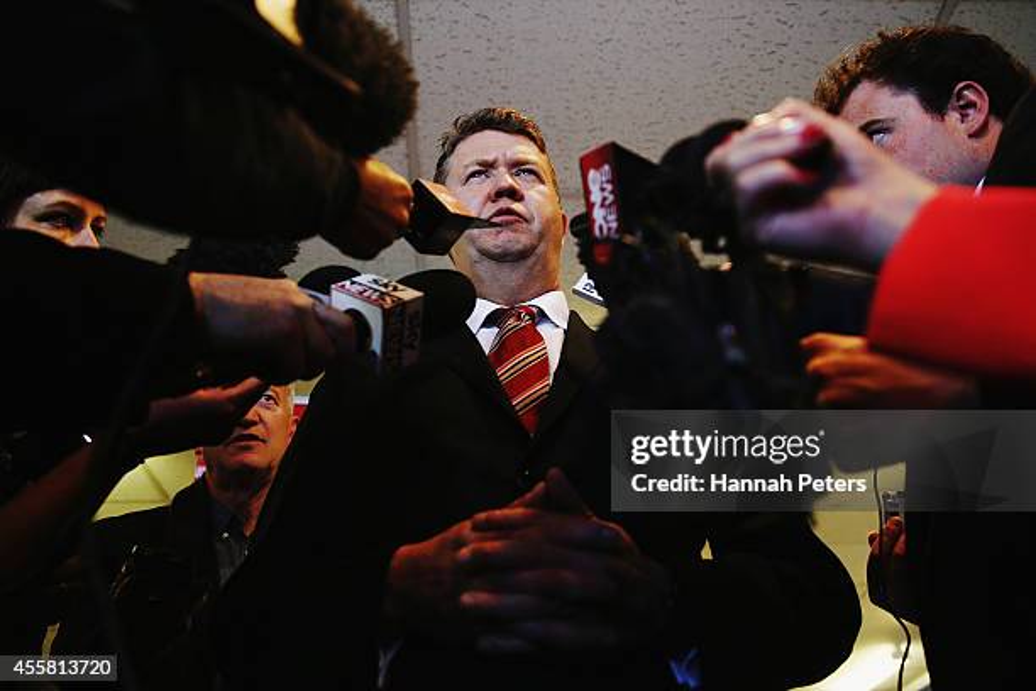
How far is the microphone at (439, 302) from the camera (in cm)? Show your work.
Opposite edges: (422, 270), (447, 335)
True size parallel to the image plane ~ 9.5 cm
Apparent size = sqrt((447 - 422)**2 + (335 - 270)**2) = 70 px
Focal length ~ 890 px
Depth = focal length * true size / apparent size = 890 * 9.5 / 70 = 120.8 cm
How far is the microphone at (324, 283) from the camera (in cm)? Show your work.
Opposite edges: (297, 283), (360, 273)
True size parallel to the image plane ~ 8.2 cm
Apparent size = sqrt((360 - 297)**2 + (283 - 273)**2) = 64 px
Depth = focal length * true size / apparent size = 890 * 8.2 / 64 = 114.0 cm
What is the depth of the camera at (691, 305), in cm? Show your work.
Opposite edges: (590, 275), (871, 277)
True size parallel to the image plane ~ 23.5 cm
Apparent size = sqrt((871 - 590)**2 + (277 - 275)**2) = 281 px
Depth = focal length * true size / apparent size = 890 * 23.5 / 281 = 74.4 cm
